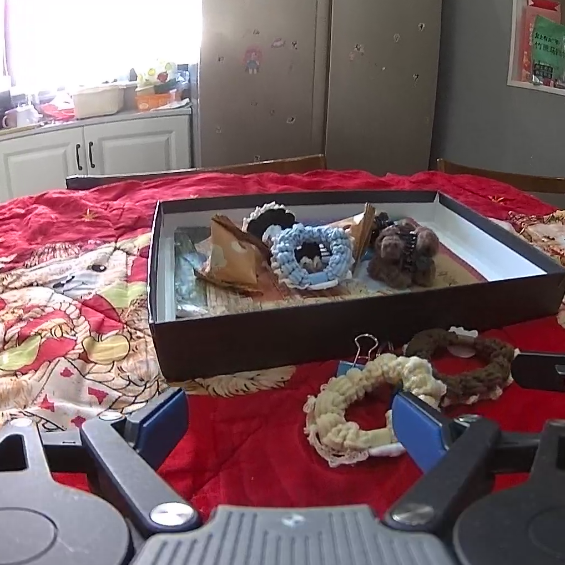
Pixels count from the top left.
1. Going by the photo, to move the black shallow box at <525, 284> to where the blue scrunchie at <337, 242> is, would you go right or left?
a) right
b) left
b)
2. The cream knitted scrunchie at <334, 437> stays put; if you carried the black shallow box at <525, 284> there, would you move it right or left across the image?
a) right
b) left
b)
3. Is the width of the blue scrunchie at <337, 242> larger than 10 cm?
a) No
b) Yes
a)
